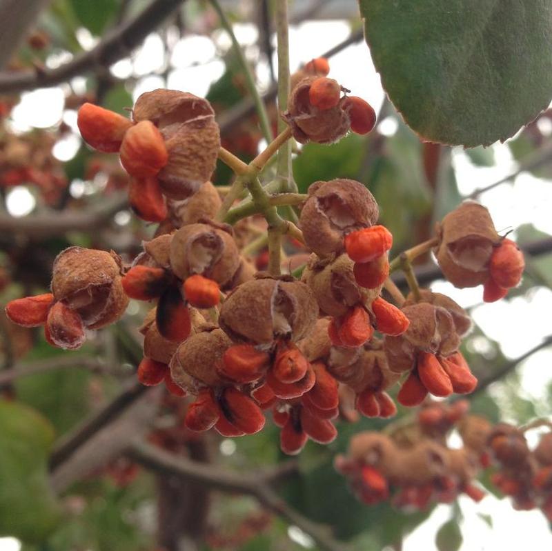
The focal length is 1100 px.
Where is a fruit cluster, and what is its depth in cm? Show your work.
Pixel: (271, 312)
Endpoints: (81, 129), (474, 378)
Size in pixels = √((474 − 81)² + (378 − 129)²) = 465 px
Real size ≈ 4.5 cm
Distance from the camera = focal length × real size / size in pixels = 1100 × 4.5 / 465 = 10.6 cm
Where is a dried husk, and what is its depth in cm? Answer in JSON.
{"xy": [182, 138], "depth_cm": 10.2}
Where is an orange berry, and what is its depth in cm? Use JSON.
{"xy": [143, 150], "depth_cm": 9.9}
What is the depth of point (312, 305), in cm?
10.6
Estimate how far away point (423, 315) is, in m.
0.114
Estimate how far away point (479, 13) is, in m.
0.112
